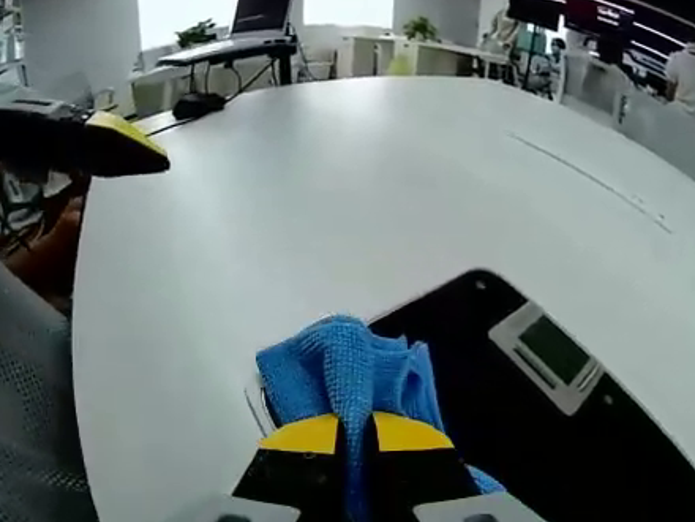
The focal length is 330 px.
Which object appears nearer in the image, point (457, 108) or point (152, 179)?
point (152, 179)

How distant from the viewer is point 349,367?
0.111m

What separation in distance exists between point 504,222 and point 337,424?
0.225 metres

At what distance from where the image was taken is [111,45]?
7.982ft

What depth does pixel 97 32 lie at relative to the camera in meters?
2.249

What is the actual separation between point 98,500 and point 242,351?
4.27 inches

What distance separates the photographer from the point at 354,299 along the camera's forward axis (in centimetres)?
18.6

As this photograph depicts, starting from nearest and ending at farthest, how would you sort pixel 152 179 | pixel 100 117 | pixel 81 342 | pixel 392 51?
pixel 100 117 → pixel 81 342 → pixel 152 179 → pixel 392 51

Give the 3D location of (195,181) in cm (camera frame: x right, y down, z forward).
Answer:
(-15.1, -8.0, 30.2)

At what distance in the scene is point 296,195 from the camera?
0.901 ft

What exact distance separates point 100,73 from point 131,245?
13.427 ft

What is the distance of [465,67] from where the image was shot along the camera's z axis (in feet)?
10.728

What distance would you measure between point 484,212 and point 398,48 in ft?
12.163

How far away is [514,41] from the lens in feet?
9.547

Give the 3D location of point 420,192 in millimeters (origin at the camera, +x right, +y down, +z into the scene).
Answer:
(65, -61, 286)

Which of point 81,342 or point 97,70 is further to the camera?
point 97,70

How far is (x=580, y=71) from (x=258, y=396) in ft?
7.298

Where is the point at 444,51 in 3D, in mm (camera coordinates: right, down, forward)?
(1104, -2346, 3094)

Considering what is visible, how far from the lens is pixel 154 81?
164.5 centimetres

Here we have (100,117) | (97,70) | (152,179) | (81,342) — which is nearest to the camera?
(100,117)

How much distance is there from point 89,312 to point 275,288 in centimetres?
13.1

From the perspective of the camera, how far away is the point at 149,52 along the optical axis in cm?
182.3

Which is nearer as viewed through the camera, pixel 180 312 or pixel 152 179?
pixel 180 312
